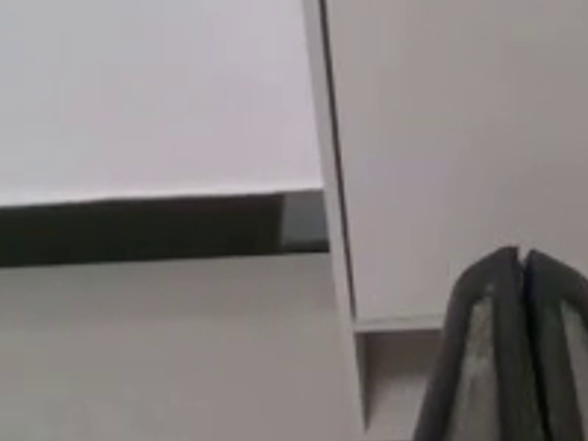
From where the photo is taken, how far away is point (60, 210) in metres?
0.874

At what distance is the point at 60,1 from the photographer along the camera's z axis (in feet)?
2.552

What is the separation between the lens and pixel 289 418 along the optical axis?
0.734 metres

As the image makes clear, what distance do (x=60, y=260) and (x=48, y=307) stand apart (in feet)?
0.182

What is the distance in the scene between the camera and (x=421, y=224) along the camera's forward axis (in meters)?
0.577

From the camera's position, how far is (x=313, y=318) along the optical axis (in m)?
0.814

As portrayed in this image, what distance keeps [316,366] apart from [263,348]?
0.048 metres

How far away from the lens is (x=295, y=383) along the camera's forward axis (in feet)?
2.496

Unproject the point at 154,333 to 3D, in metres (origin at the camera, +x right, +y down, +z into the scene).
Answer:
(-0.114, 0.096, 0.821)

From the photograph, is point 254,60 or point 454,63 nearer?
point 454,63

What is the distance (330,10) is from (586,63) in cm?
13.9

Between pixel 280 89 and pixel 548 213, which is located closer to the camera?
pixel 548 213

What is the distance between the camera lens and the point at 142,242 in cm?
88.7

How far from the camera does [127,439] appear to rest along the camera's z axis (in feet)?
2.414

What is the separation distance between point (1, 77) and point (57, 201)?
114mm

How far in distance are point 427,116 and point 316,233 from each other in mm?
355

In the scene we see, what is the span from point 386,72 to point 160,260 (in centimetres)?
42.0

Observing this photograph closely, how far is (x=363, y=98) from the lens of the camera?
531mm

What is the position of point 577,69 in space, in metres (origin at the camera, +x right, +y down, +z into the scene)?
(0.152, -0.082, 0.513)

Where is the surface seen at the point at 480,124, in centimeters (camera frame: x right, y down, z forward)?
(10.4, -5.3, 53.7)
